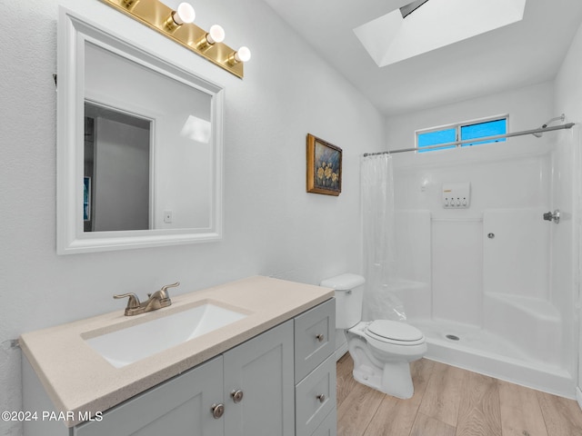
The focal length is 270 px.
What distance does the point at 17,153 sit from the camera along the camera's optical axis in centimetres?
78

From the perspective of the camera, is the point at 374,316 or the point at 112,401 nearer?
the point at 112,401

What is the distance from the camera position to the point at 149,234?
1081 mm

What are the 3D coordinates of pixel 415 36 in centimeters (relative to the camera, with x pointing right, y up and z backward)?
(95, 138, -208)

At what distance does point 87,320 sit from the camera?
35.6 inches

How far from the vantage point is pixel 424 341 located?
6.20ft

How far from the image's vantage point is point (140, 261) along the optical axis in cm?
105

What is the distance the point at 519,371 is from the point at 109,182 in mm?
2851

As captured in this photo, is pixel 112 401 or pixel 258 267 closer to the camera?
pixel 112 401

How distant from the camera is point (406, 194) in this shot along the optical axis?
10.5ft

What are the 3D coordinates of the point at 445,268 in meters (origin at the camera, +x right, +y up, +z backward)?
(1.67, -0.55, -2.96)

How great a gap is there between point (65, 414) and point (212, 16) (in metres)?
1.53

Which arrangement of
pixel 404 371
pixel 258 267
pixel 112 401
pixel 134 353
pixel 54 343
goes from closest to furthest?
1. pixel 112 401
2. pixel 54 343
3. pixel 134 353
4. pixel 258 267
5. pixel 404 371

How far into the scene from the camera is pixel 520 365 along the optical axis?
2.02 metres

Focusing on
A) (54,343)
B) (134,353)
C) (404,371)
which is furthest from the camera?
(404,371)

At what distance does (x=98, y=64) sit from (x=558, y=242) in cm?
322

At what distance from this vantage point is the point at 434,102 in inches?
117

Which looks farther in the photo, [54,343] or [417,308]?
[417,308]

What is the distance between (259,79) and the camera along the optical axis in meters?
1.57

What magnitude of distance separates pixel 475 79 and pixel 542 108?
0.73m

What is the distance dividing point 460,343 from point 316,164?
81.8 inches

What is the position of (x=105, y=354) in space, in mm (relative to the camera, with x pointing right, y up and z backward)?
(-571, -422, -843)

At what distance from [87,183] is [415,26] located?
2400mm
